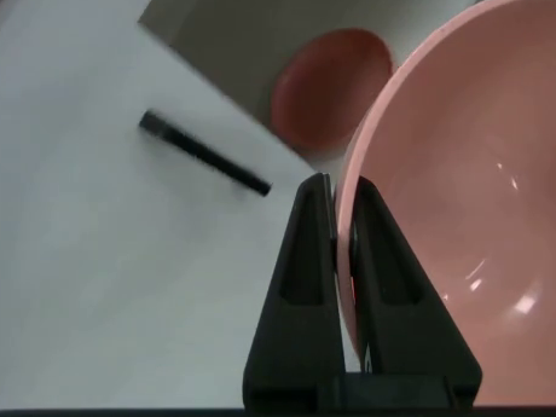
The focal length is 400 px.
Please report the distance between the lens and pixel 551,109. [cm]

14.1 centimeters

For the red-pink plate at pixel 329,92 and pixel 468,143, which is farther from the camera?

the red-pink plate at pixel 329,92

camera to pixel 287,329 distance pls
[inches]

2.8 inches

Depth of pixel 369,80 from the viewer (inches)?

19.9 inches

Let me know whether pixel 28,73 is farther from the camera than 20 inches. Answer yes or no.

no

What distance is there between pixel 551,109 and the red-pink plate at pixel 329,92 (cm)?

41.3 centimeters

